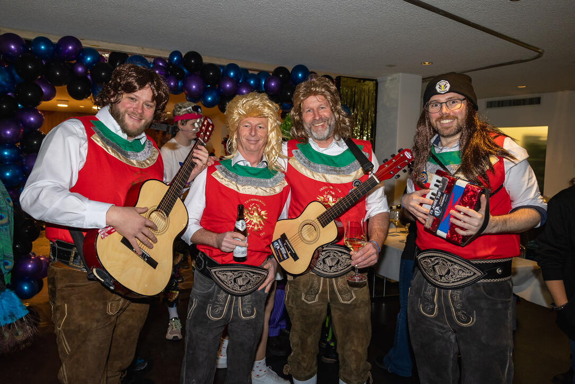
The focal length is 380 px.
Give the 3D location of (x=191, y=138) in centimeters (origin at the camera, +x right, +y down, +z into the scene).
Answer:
(-109, -60, 433)

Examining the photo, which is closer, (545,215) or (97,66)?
(545,215)

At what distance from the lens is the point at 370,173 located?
2520 mm

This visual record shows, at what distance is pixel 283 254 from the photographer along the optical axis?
240 cm

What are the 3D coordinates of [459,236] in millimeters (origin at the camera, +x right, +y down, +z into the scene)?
(875, 227, 1941)

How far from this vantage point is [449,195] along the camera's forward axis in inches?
76.7

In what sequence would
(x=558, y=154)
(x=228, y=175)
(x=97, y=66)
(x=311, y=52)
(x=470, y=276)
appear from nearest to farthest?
(x=470, y=276), (x=228, y=175), (x=97, y=66), (x=311, y=52), (x=558, y=154)

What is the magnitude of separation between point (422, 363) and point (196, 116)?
10.5 ft

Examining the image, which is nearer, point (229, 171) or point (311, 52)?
point (229, 171)

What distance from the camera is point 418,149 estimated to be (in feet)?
7.80

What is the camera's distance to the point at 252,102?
8.27 feet

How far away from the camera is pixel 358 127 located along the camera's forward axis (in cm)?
753

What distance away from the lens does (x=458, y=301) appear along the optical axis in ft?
6.64

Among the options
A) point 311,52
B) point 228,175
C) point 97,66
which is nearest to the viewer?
point 228,175

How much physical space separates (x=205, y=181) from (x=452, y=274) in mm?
1528

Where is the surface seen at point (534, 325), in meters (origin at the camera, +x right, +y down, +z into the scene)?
(3.10, 1.68, 4.80)

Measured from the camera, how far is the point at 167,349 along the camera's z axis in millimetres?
3914

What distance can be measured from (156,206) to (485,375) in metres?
1.97

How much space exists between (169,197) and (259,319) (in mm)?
924

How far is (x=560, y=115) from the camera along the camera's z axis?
901cm

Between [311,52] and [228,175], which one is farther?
[311,52]

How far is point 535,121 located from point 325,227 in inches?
370

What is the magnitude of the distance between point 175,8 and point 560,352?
552 centimetres
